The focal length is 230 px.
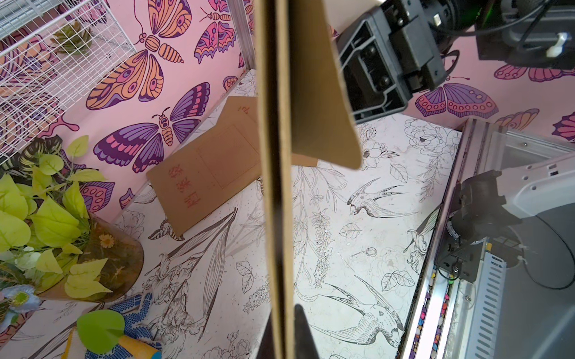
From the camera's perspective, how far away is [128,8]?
520 mm

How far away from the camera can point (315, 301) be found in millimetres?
472

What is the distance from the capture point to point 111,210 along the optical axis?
0.628 m

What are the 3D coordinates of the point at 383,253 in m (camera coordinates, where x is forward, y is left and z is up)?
(0.502, -0.208, -0.151)

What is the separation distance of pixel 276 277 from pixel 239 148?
0.647 meters

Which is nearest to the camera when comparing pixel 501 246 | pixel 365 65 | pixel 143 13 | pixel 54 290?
pixel 365 65

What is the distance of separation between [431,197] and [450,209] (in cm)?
4.4

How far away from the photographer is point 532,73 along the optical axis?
492 mm

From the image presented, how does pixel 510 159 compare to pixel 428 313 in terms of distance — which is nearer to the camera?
pixel 428 313

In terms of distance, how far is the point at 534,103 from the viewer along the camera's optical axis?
1.733ft

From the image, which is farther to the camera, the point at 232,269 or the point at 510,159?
the point at 510,159

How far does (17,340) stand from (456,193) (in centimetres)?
102.2

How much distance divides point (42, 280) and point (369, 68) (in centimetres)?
56.0

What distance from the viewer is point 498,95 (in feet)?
1.817

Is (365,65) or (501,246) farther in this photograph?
(501,246)

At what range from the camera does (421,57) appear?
0.166 meters

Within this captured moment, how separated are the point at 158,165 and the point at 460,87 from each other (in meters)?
0.830

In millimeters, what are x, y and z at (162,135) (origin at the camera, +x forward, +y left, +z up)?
(687, 365, 119)

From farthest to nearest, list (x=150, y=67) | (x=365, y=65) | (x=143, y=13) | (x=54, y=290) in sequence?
(x=150, y=67) → (x=143, y=13) → (x=54, y=290) → (x=365, y=65)

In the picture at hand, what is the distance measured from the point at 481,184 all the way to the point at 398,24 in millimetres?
369

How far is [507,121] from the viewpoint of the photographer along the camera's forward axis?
587 millimetres

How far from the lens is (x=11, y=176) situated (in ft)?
1.223

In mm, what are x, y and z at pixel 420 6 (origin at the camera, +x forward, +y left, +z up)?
(159, -89, 108)
